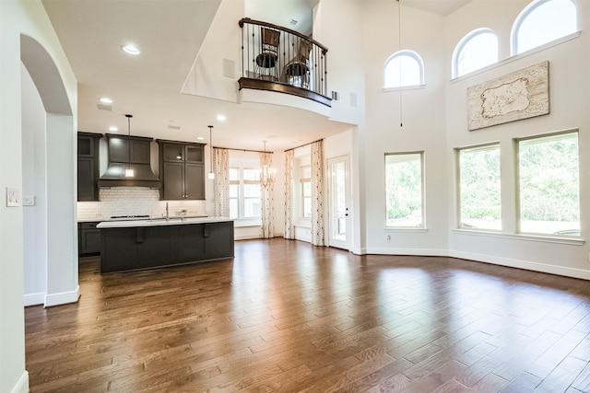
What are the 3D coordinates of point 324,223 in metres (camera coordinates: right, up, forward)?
(0.82, -0.73, 7.48)

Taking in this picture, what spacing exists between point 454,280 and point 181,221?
5.01 meters

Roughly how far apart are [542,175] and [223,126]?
608 centimetres

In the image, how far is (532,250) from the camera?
475 centimetres

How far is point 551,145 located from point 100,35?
21.4ft

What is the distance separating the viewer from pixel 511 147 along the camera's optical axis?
4965 mm

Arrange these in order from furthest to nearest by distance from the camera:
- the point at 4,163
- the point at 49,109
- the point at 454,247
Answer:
the point at 454,247 > the point at 49,109 > the point at 4,163

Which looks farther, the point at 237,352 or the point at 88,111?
the point at 88,111

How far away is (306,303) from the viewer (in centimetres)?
337

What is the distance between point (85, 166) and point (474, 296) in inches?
319

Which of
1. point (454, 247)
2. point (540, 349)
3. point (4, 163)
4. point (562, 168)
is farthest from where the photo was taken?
point (454, 247)

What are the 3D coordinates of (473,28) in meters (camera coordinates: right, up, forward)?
(3.56, 3.35, 5.49)

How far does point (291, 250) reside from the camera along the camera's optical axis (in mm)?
6785

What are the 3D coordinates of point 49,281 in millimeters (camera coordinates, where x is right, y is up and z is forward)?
(-3017, -1041, 3375)

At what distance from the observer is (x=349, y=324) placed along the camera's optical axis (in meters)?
2.79

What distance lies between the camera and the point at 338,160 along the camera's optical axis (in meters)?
7.00

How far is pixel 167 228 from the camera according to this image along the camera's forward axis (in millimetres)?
5387

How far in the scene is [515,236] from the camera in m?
4.95

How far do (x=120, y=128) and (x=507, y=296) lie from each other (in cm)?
780

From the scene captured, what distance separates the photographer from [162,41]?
9.32 ft

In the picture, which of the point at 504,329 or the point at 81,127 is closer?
the point at 504,329

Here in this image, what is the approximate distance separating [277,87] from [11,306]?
4.14 meters

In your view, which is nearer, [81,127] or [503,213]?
[503,213]
